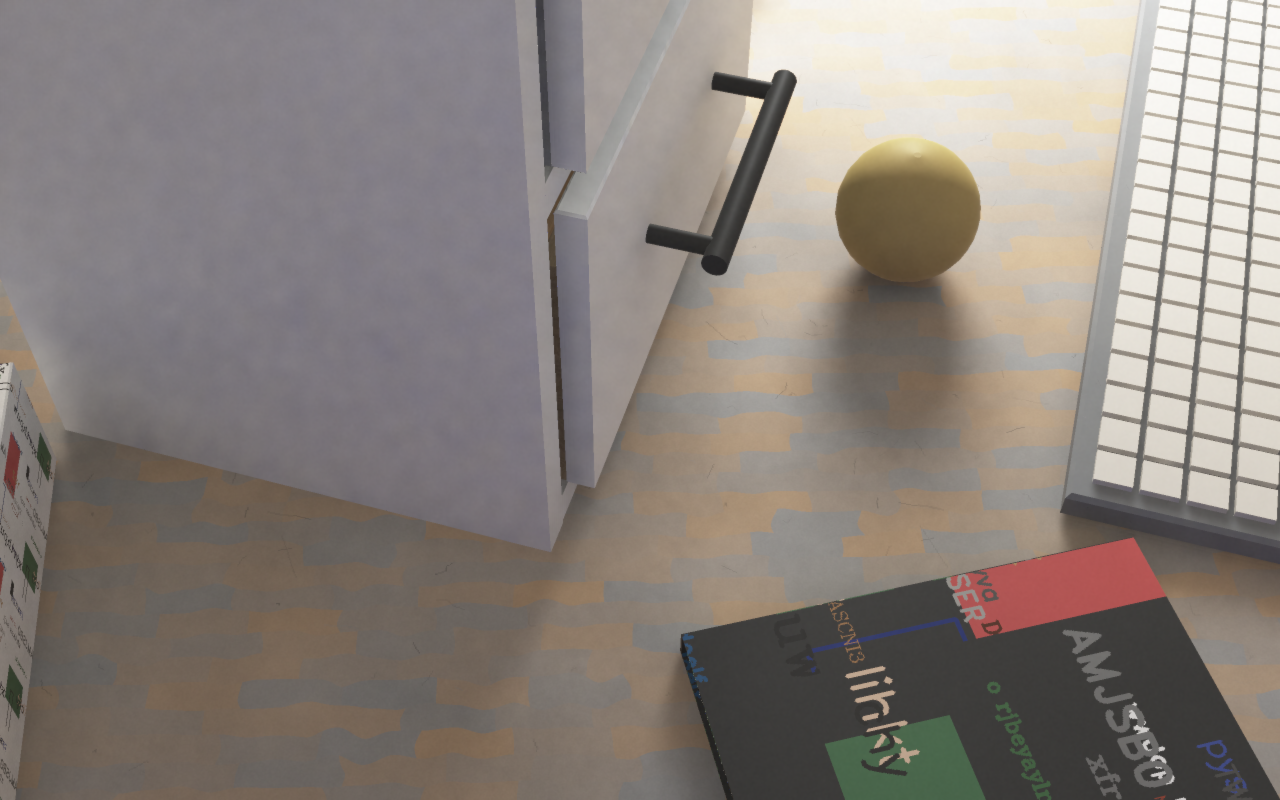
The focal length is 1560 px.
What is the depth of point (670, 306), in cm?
72.9
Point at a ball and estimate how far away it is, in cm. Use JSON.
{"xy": [908, 209], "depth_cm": 69.1}
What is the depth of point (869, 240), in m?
0.703
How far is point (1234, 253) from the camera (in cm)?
73.0
